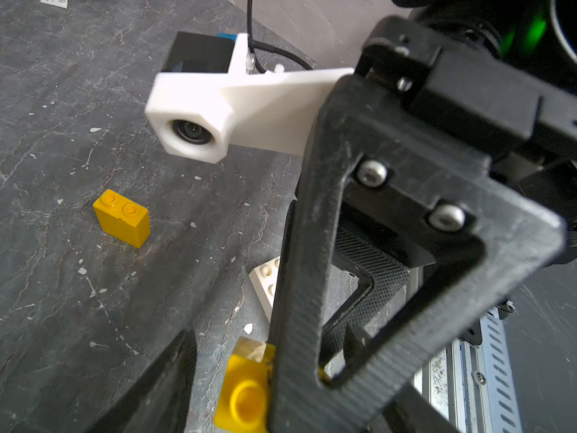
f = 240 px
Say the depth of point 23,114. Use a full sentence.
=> Seen from the camera, point 23,114 lies at a depth of 19.5 centimeters.
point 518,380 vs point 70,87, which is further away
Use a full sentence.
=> Of point 518,380 and point 70,87, the more distant from the viewpoint is point 518,380.
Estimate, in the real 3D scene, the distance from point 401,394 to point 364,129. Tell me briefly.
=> The Euclidean distance from point 401,394 to point 364,129 measures 6.4 centimeters.
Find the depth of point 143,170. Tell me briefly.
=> The camera depth at point 143,170 is 22.1 centimeters.
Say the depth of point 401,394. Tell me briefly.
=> The camera is separated from point 401,394 by 6.6 centimeters.
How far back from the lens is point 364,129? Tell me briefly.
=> Point 364,129 appears at a camera distance of 6.1 centimeters.
